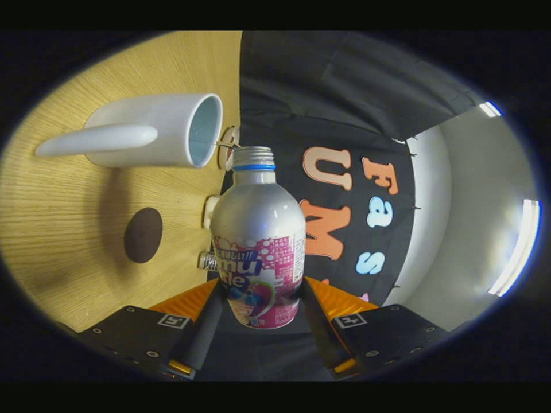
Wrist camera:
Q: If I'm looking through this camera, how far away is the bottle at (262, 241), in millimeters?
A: I'd estimate 102 mm.
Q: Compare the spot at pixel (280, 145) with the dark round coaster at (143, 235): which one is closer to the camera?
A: I'd say the dark round coaster at (143, 235).
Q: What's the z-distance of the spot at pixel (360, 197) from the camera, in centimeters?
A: About 88.6 cm.
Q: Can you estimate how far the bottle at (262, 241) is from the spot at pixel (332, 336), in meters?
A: roughly 0.071 m
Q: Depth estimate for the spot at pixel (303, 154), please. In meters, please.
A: Roughly 0.863 m.
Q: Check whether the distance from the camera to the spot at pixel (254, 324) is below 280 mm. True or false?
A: true
